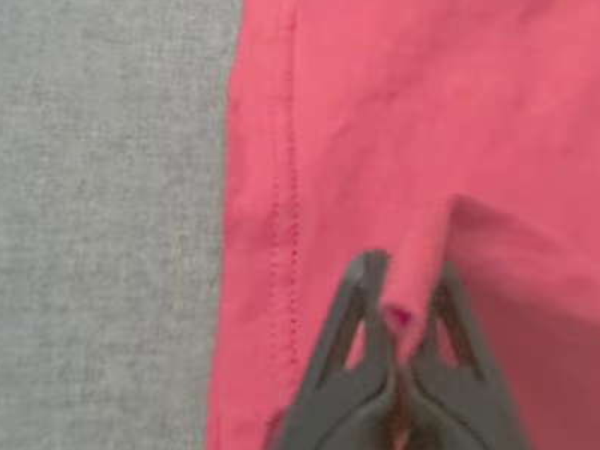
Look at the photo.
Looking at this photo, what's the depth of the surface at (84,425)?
15.8 cm

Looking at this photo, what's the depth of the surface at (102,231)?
17.9 cm

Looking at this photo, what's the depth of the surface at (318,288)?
16.4 cm

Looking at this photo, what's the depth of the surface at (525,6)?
21.6 cm

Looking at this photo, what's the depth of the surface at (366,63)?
19.5 cm

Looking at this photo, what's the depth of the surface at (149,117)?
19.6 cm

